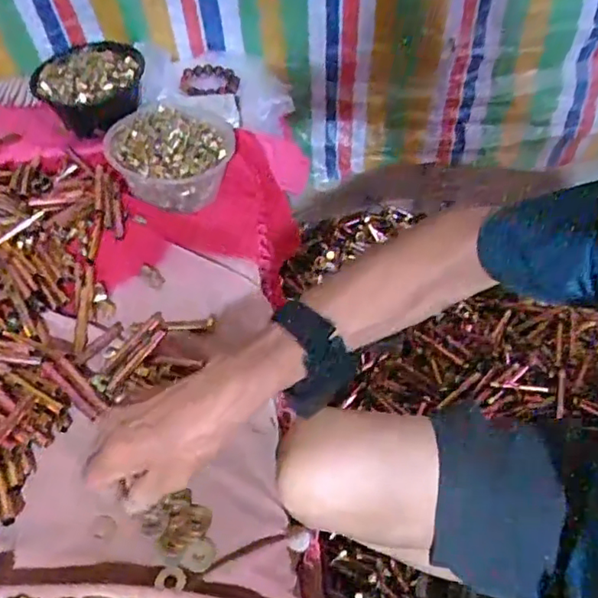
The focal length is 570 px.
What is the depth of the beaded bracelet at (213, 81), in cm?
91.9
